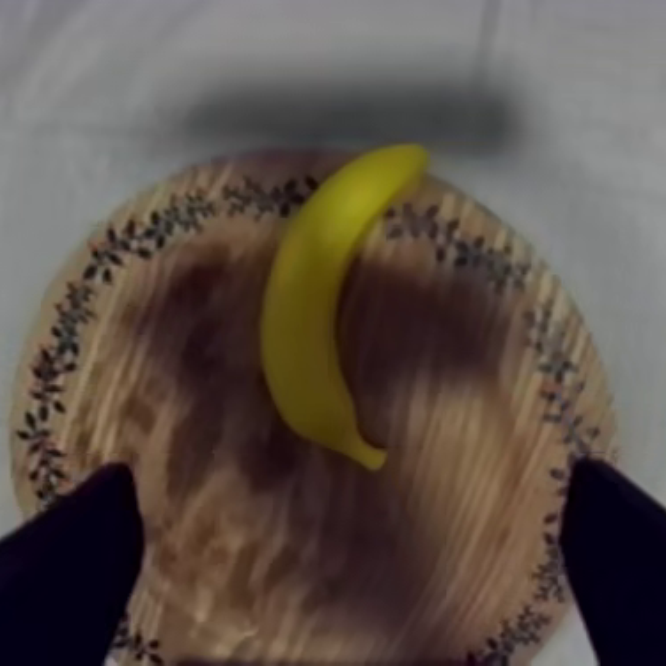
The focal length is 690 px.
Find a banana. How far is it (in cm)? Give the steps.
Pixel: (325, 234)
Opposite edges: (315, 442), (355, 160)
Size in pixels = sqrt((355 - 315)^2 + (442 - 160)^2) = 285 px
Real size: about 12.5 cm
Depth = focal length * real size / size in pixels = 690 * 12.5 / 285 = 30.3 cm
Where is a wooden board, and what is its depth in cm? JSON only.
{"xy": [325, 562], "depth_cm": 33.1}
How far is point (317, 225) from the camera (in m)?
0.282
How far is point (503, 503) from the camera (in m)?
0.320
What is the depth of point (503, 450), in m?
0.319
